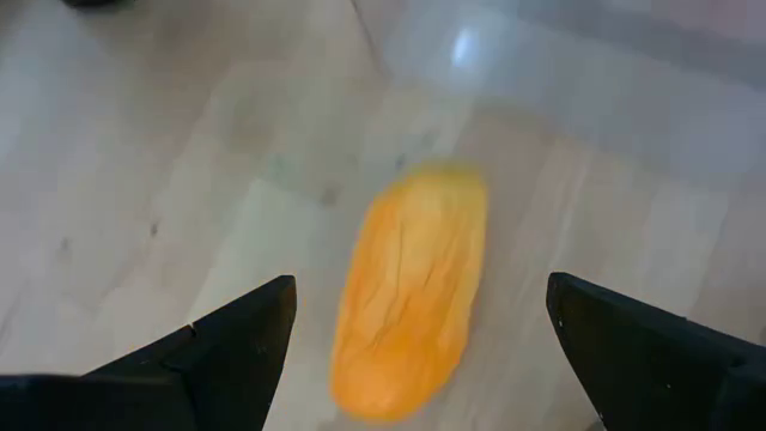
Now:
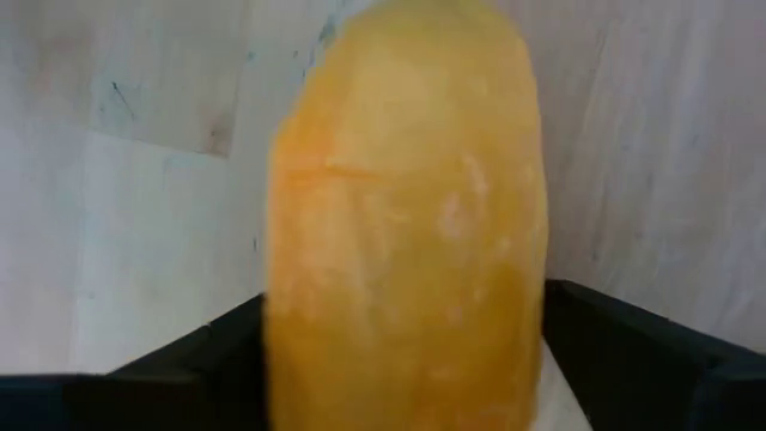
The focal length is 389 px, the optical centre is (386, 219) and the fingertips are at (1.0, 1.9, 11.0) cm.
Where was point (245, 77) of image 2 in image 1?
[352, 170]
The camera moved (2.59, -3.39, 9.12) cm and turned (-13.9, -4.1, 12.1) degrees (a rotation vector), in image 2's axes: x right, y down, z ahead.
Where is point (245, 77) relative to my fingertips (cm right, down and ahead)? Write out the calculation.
Match in image 1: (352, 170)
Lens distortion: small
With the camera's turn undone = (352, 170) rotated by (13.9, 4.1, -12.1) degrees = (358, 76)
Shift in x = 358 − 245 = 113 px
Pixels from centre = 358 − 386 = -28 px
Depth = (focal length × move right − pixels from centre × move ahead) / shift = (389 × 2.59 − (-28) × 9.12) / 113 = (1007.51 − (-255.36)) / 113 = 1262.87 / 113 = 11.2 cm
Right of the camera = (x − centre x) × depth / focal length = (245 − 386) × 11.2 / 389 = -4.1 cm
Down from the camera = (y − centre y) × depth / focal length = (77 − 219) × 11.2 / 389 = -4.1 cm
From the fingertips = (right, down, depth) − fingertips = (-4.1, -4.1, 11.2) − (1.0, 1.9, 11.0) = (-5.1, -6.0, 0.2) cm
Is that point where the fingertips would close? no
